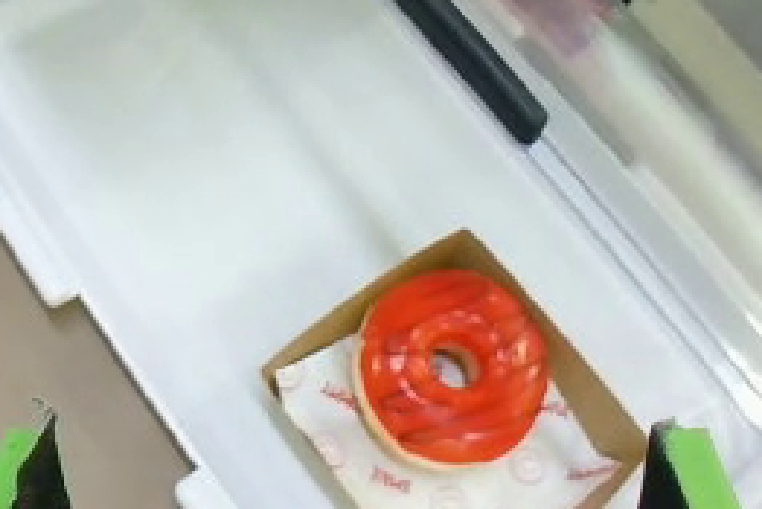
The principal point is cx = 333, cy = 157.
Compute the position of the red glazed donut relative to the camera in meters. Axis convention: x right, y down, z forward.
(0.058, 0.069, 0.480)
